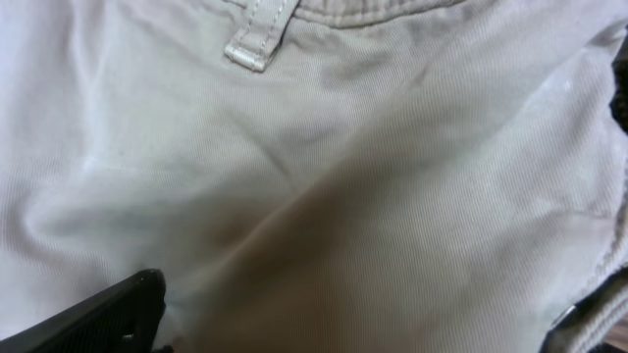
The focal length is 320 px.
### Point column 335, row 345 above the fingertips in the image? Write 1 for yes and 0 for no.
0

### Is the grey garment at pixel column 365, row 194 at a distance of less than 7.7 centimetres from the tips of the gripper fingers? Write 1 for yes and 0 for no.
1

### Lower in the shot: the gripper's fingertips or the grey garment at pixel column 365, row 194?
the gripper's fingertips

